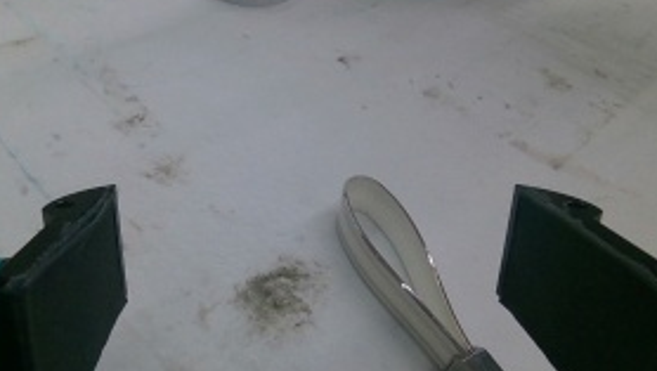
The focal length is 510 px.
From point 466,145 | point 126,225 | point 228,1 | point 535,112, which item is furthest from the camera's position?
point 228,1

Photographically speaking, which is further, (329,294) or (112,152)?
(112,152)

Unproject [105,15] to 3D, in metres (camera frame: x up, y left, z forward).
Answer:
(0.102, 0.134, 0.299)

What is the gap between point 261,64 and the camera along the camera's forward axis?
0.276m

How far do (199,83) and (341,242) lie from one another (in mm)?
120

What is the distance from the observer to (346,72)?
0.282 m

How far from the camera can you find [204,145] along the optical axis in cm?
22.5

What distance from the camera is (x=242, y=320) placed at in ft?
0.540

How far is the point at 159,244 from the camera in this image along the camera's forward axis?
0.182 metres

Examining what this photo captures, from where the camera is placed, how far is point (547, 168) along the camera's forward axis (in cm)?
24.3

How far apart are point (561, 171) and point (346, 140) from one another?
0.316 ft

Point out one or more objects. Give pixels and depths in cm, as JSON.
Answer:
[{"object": "strap", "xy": [400, 270], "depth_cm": 18.5}]

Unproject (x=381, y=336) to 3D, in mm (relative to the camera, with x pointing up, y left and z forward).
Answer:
(-49, -17, 168)

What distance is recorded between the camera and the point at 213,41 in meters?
0.290

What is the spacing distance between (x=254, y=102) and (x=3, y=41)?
0.147 m

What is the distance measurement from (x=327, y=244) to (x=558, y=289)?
0.352 feet

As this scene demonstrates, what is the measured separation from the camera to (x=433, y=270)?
0.596 feet

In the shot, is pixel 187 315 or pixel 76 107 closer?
pixel 187 315
